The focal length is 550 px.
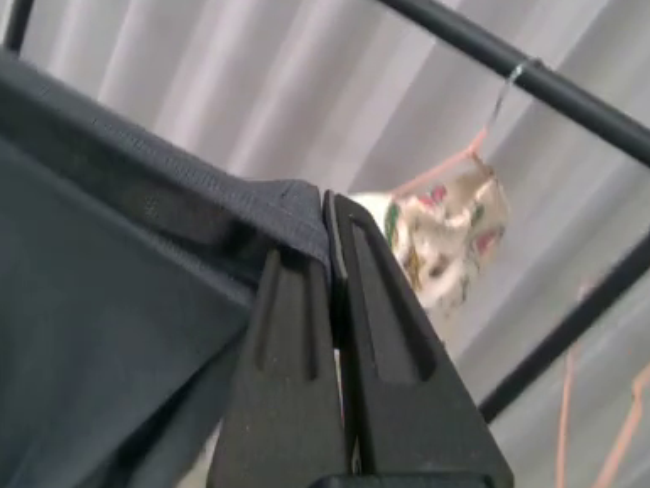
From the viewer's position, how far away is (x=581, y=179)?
1.021 meters

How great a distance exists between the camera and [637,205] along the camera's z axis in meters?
0.992

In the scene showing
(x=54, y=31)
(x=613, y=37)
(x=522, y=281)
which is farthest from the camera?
(x=54, y=31)

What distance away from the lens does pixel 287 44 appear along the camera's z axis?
117.3 centimetres

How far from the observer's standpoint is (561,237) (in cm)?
106.7

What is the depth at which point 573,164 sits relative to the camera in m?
1.014

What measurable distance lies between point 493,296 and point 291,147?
0.537 m

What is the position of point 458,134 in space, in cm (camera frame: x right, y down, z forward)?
(25.9, -21.7, 109.3)

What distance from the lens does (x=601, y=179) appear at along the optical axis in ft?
3.279

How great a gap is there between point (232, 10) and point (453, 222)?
87.7 cm

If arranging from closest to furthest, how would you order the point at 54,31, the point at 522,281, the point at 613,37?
the point at 613,37 → the point at 522,281 → the point at 54,31

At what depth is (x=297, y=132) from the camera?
1.217 metres

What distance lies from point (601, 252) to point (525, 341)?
0.228 m

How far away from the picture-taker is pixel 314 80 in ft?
3.849

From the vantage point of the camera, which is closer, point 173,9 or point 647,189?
point 647,189

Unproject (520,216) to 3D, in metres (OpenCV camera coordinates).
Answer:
(0.371, -0.053, 1.077)

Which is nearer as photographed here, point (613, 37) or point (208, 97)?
point (613, 37)

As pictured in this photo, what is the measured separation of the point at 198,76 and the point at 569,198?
0.847 m

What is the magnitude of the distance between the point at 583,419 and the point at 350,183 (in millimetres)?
674

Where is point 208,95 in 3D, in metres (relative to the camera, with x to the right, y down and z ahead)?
(-0.280, -0.357, 1.275)

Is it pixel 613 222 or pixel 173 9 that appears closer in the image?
pixel 613 222

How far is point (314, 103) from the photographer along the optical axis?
3.897 feet

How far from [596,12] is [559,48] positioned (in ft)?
0.241
